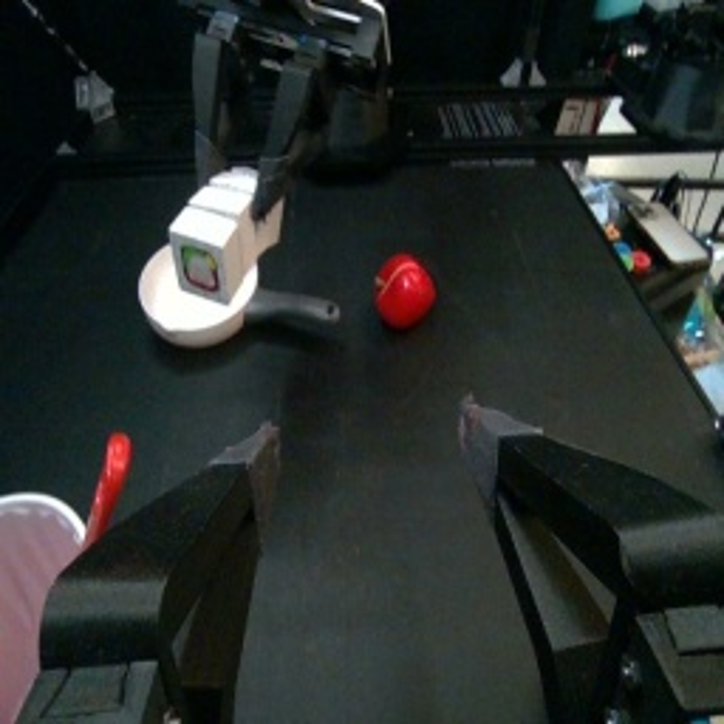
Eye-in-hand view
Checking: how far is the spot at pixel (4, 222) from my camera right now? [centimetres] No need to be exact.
53 cm.
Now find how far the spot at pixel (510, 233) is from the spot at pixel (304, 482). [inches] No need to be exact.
14 in.
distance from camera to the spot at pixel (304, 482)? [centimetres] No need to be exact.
35 cm.
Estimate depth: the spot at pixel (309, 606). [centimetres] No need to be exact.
30 cm.
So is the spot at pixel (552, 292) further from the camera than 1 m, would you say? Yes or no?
No.
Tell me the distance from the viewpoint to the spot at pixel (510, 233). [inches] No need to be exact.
21 in.
